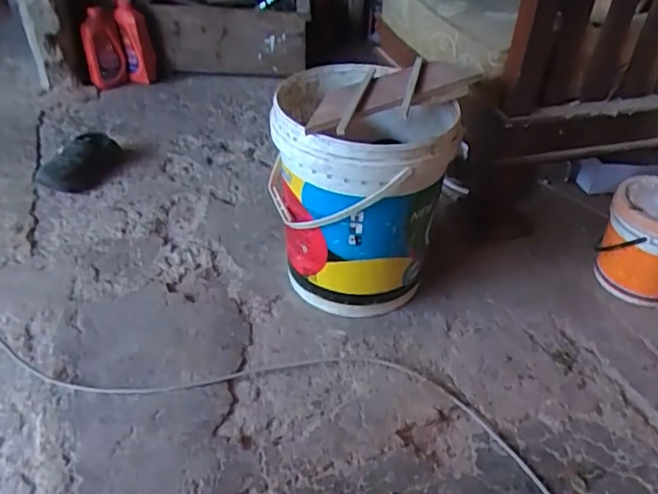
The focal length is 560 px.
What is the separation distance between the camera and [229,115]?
1.63m

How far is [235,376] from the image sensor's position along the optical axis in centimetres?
92.1

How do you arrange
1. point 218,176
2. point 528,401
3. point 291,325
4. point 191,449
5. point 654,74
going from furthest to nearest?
point 218,176 > point 654,74 > point 291,325 > point 528,401 > point 191,449

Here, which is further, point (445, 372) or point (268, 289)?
point (268, 289)

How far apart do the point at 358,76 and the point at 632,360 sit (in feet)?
2.38

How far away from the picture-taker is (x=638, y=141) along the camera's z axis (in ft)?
3.99

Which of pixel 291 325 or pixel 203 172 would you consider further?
pixel 203 172

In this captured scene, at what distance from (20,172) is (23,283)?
15.86 inches

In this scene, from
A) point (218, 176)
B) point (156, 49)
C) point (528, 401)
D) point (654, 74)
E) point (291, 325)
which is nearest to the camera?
point (528, 401)

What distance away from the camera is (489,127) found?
1179mm

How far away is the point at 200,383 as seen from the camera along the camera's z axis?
91.1 centimetres

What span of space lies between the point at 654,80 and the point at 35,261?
132.8 cm

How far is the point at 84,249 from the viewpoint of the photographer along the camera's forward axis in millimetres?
1149

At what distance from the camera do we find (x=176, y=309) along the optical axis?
1040 millimetres

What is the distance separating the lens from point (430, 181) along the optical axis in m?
0.86

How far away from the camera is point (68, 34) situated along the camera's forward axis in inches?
63.65

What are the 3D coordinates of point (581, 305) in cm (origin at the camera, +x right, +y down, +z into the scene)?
(49.8, 11.6, 106.9)

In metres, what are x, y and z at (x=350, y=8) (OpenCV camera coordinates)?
(0.087, -0.925, 2.184)

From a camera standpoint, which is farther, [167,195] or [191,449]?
[167,195]

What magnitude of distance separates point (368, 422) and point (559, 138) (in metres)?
0.68

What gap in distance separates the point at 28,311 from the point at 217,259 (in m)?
0.33

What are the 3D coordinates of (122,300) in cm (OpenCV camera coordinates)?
(-36.8, 9.6, 104.5)
